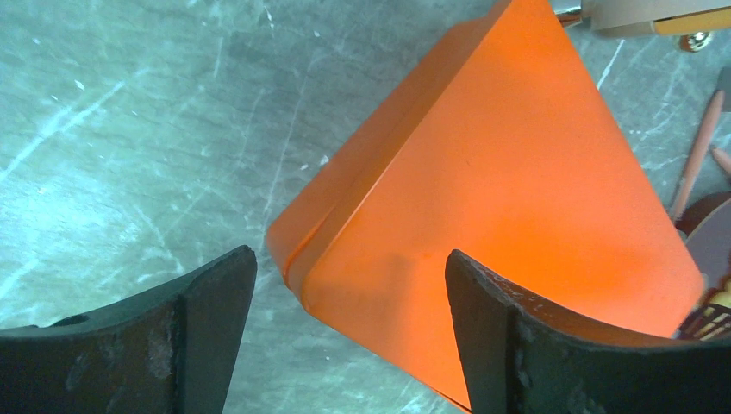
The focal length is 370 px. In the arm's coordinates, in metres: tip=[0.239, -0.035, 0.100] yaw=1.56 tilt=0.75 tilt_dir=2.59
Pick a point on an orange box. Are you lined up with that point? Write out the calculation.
Orange box: pixel (485, 167)
Spot straight below the gripper: (326, 233)
Gap right in the picture ≈ 0.086 m
Gap up in the picture ≈ 0.027 m
Picture right, in the arm's axes = (cos(yaw), sin(yaw)) = (cos(1.56), sin(1.56)) = (0.011, 1.000)
Picture up, in the arm's axes = (-sin(yaw), cos(yaw)) = (-1.000, 0.011)
Move = gap right × picture right + gap up × picture up = 0.086 × (0.011, 1.000) + 0.027 × (-1.000, 0.011) = (-0.026, 0.086) m
Target = tip + move = (0.239, -0.035) + (-0.026, 0.086) = (0.213, 0.051) m
Length of the move = √((-0.026)² + 0.086²) = 0.090 m
Lined up (within 0.02 m)? 0.090 ≥ 0.02, so no
